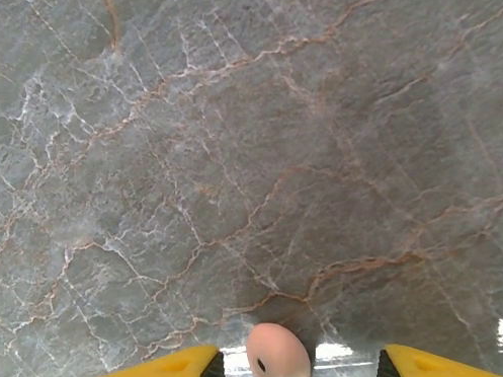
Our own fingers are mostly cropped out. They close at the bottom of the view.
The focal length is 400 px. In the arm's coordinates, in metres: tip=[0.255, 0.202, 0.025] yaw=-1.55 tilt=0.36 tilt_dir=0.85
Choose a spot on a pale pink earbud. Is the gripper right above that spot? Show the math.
Pale pink earbud: at (278, 358)
Spot straight below the gripper: (305, 353)
Error right in the picture ≈ -0.006 m
Error up in the picture ≈ 0.000 m
Picture right, in the arm's axes = (cos(yaw), sin(yaw)) = (cos(-1.55), sin(-1.55)) = (0.021, -1.000)
Picture up, in the arm's axes = (-sin(yaw), cos(yaw)) = (1.000, 0.021)
Move = error right × picture right + error up × picture up = -0.006 × (0.021, -1.000) + 0.000 × (1.000, 0.021) = (0.000, 0.006) m
Goal = tip + move = (0.255, 0.202) + (0.000, 0.006) = (0.255, 0.208) m
Length of the move = √(0.000² + 0.006²) = 0.006 m
Lined up (within 0.02 m)? 0.006 < 0.02, so yes
